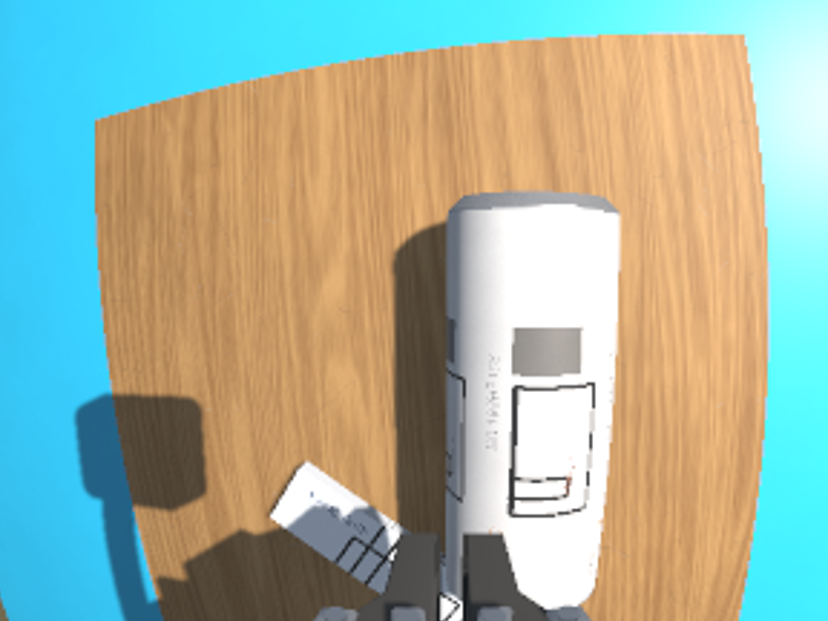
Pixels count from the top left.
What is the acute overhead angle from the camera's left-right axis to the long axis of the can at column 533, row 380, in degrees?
90°.
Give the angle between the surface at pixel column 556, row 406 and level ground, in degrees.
18°.
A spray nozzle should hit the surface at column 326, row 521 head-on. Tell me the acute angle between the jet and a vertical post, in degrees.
0°.
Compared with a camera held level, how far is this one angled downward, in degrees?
75°.
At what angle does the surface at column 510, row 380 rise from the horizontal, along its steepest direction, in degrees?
11°.
